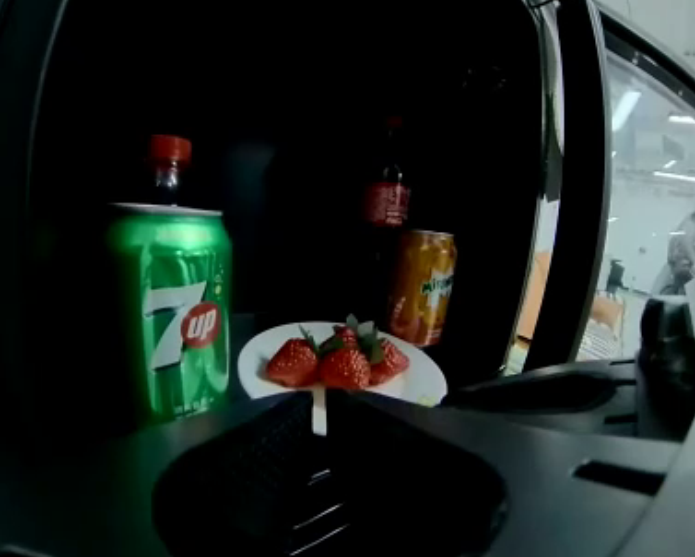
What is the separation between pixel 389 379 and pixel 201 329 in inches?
5.52

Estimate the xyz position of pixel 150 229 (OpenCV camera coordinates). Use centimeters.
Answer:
(-7.2, -1.7, 8.6)

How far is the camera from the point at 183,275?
0.095m

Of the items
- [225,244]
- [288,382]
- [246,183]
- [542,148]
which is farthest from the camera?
[246,183]

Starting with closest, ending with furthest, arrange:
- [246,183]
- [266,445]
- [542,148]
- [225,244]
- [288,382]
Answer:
[266,445], [225,244], [288,382], [542,148], [246,183]

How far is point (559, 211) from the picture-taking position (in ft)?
0.769

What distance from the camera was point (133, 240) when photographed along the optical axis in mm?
83

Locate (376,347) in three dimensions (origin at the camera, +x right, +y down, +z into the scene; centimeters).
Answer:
(2.1, 4.9, 19.6)

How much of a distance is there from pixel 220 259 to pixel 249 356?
4.26 inches

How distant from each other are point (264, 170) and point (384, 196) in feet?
0.509

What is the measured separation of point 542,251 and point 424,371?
7.05 inches

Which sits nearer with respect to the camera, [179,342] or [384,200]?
[179,342]

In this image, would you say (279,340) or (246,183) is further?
(246,183)

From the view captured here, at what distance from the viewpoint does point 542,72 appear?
0.206 m

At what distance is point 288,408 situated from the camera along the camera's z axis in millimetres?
93

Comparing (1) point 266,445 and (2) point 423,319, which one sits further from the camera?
(2) point 423,319

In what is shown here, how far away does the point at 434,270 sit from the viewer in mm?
254

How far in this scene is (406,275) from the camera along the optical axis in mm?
262

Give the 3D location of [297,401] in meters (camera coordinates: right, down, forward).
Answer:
(-0.018, 0.046, 0.099)

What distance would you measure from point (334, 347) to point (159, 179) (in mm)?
159

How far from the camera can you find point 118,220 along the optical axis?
0.083 metres

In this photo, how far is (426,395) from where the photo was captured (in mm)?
190
